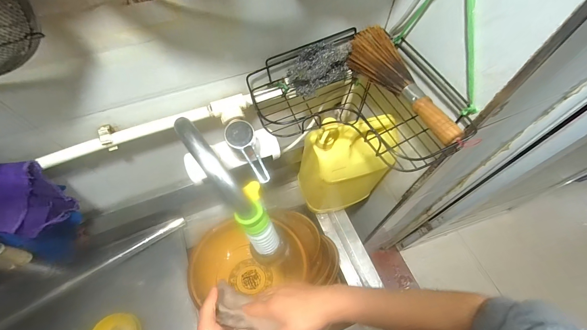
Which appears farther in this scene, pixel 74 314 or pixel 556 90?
pixel 74 314

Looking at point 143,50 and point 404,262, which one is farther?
point 404,262

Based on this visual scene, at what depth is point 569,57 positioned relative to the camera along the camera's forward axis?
48.2 centimetres

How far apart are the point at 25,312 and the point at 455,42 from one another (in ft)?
3.087

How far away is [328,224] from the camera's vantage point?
712 millimetres

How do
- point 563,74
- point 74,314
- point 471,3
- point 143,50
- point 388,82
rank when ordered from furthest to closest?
point 74,314, point 563,74, point 388,82, point 143,50, point 471,3

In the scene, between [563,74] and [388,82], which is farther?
[563,74]

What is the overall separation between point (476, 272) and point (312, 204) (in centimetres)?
117.8

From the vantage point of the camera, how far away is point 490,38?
328 mm

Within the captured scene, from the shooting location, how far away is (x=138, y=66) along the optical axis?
38.5 cm

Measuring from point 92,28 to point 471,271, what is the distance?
169.4 centimetres

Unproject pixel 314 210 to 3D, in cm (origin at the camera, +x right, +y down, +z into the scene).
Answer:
(5.5, 11.9, 69.3)

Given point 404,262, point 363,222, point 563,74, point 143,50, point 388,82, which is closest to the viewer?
point 143,50

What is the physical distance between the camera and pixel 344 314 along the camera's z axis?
37.0 cm

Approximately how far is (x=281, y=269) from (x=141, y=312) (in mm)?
392

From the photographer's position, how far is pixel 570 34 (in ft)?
0.861

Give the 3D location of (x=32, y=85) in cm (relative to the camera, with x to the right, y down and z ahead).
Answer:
(-34.4, -10.5, 35.1)

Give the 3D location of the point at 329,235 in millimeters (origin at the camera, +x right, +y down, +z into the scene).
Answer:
(95, 185, 696)

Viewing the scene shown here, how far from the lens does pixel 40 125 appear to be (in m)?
0.400

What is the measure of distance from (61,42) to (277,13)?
276 millimetres

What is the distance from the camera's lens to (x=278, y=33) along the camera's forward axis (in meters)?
0.419

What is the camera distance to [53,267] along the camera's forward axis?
2.032ft

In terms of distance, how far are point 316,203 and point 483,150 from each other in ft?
1.521
